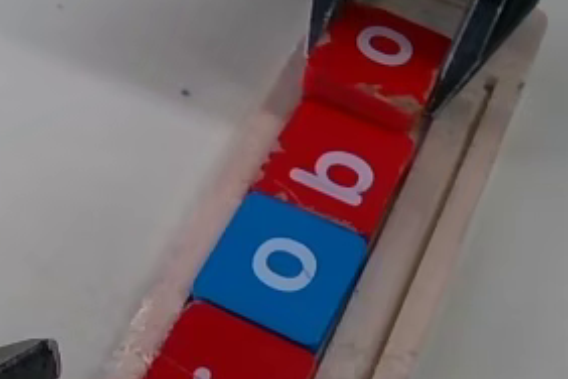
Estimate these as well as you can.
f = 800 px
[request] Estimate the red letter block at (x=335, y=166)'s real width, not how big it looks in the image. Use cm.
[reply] I'd estimate 3.0 cm.
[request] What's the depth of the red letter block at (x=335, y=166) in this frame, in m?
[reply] It's 0.192 m away.
